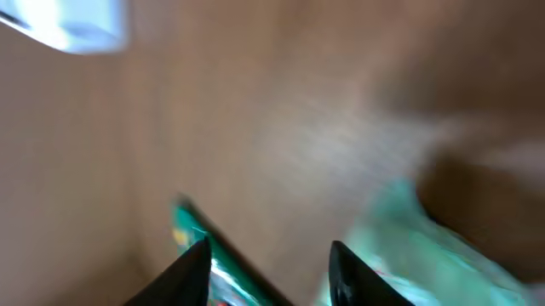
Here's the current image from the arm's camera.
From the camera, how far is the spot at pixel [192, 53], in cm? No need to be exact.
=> 18 centimeters
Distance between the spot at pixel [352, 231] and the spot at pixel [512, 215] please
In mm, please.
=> 68 millimeters
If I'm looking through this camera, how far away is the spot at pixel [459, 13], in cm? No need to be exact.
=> 8 centimeters
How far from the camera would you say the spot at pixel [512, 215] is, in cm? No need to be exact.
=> 9 centimeters
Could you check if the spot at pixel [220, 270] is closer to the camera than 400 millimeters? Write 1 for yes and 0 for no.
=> 1
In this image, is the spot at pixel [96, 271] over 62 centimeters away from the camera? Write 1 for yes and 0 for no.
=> 1
